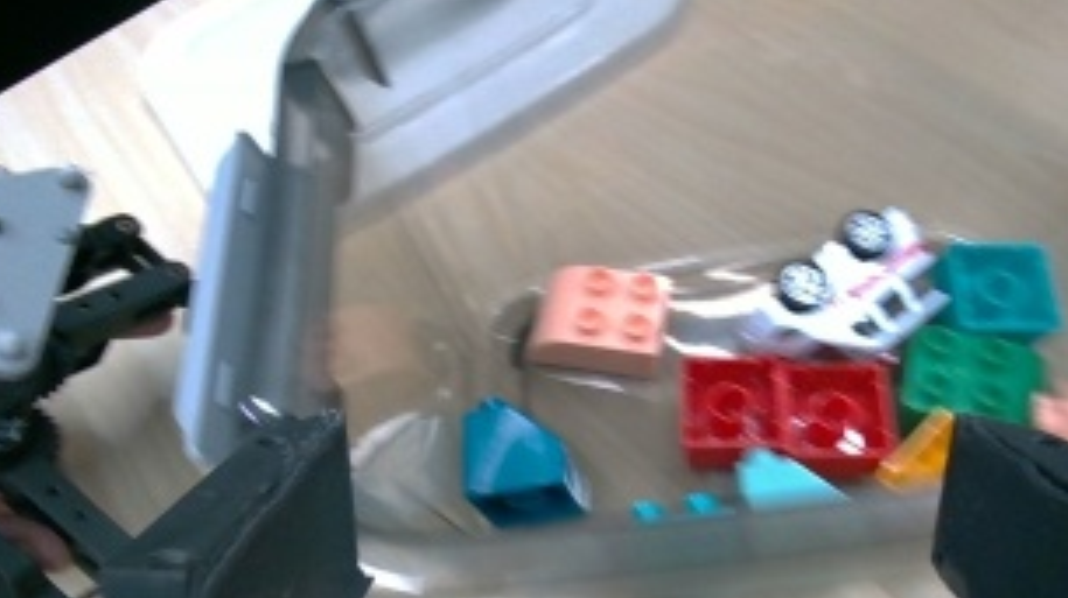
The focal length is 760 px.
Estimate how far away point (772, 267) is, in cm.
29.3
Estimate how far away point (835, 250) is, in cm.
23.8
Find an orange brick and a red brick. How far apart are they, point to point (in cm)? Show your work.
Orange brick: pixel (600, 316), depth: about 26.6 cm
Red brick: pixel (786, 410), depth: about 23.7 cm
Difference in the image plane: about 6.6 cm
Depth difference = 26.6 - 23.7 = 2.9 cm
Straight-line distance = sqrt(difference in the image plane^2 + depth difference^2) = sqrt(6.6^2 + 2.9^2) = 7.2 cm
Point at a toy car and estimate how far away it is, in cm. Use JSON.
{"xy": [859, 292], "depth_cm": 23.6}
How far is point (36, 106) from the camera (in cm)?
37.5
